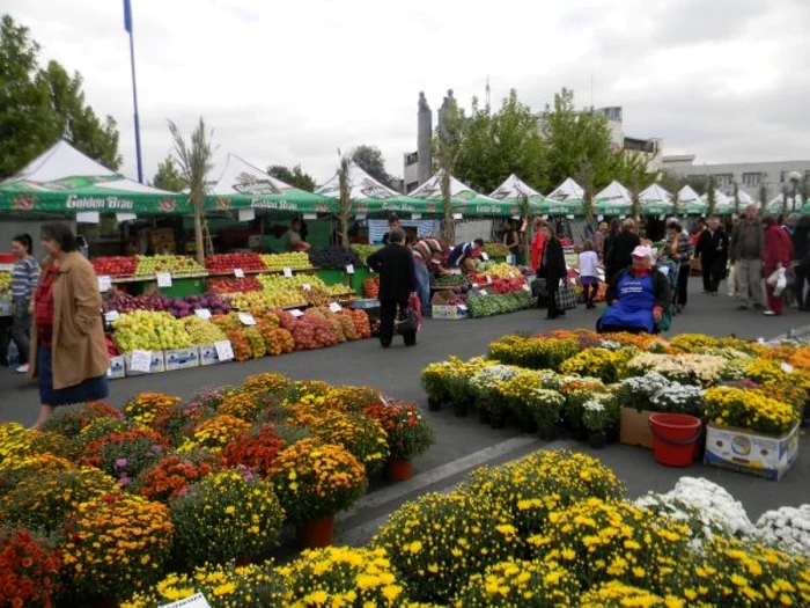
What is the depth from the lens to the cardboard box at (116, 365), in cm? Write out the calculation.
Opposite edges: (116, 355), (116, 379)
Real size across the line of sight ≈ 33.3 cm
Size in the image = 379 - 355 = 24 px
Focal length ≈ 630 px
Distance from the camera = focal length · real size / size in the image = 630 · 33.3 / 24 = 874.1 cm
